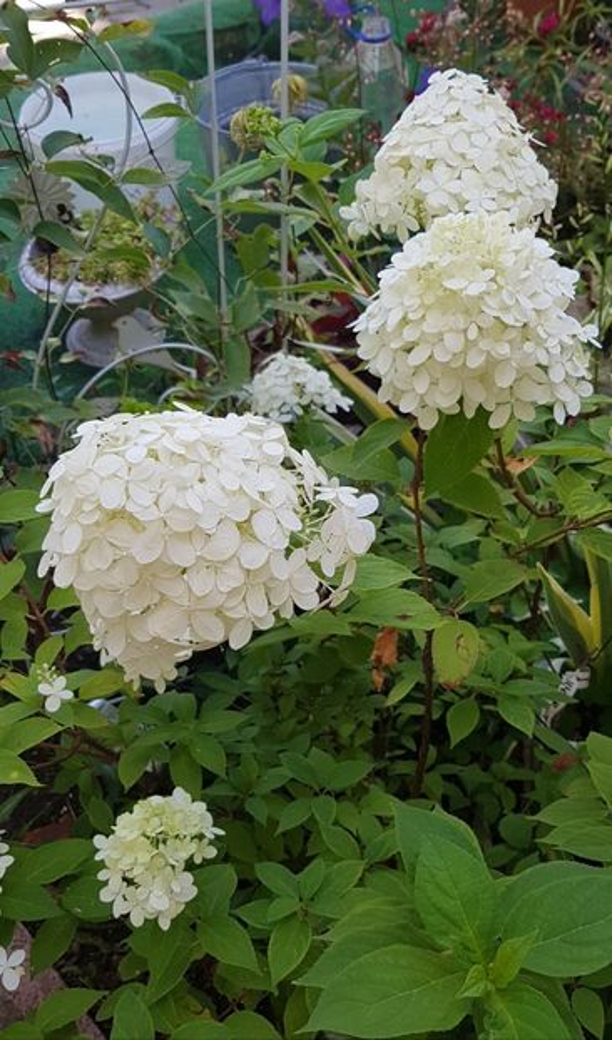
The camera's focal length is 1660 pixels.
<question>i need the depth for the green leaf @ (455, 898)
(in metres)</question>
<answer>0.804 m</answer>
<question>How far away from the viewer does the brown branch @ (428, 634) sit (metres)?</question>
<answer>1.125 m</answer>
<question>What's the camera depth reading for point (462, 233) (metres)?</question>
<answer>0.934 m</answer>
